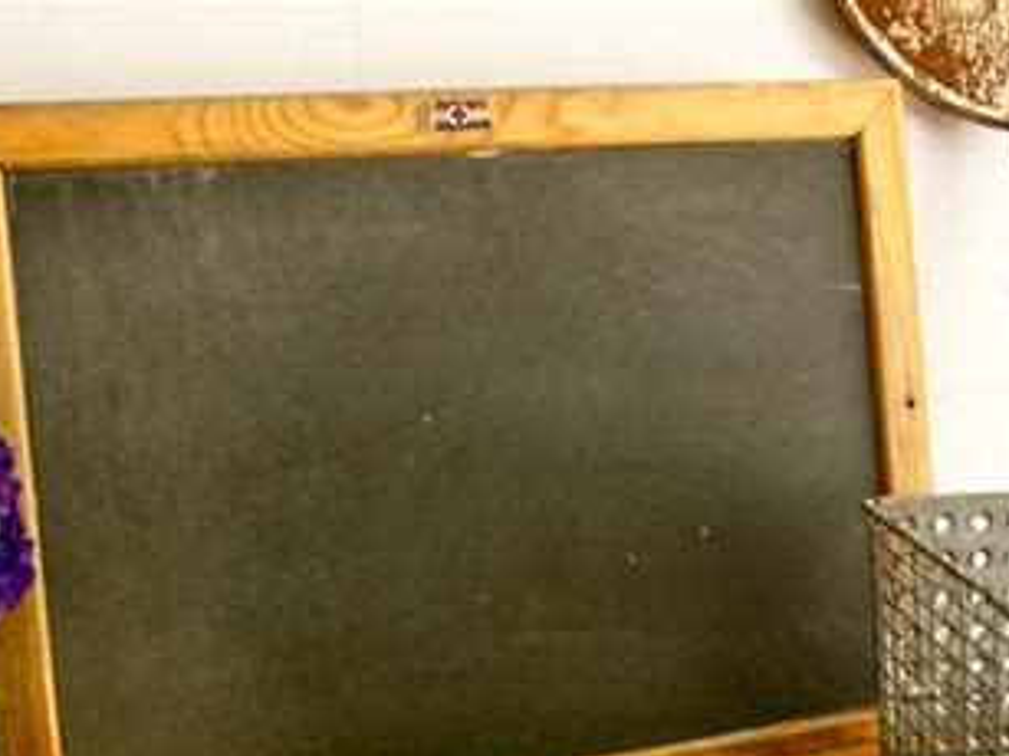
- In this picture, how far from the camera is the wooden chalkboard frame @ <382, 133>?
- 1.48 meters.
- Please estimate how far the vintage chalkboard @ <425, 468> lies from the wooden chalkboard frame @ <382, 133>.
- 0.21 meters.
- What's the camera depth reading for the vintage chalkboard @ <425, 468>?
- 1.51 meters.
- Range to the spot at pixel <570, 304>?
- 1.53 meters.
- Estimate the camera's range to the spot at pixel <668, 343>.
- 1.56 meters.
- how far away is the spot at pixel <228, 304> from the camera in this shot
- 1.46 meters.
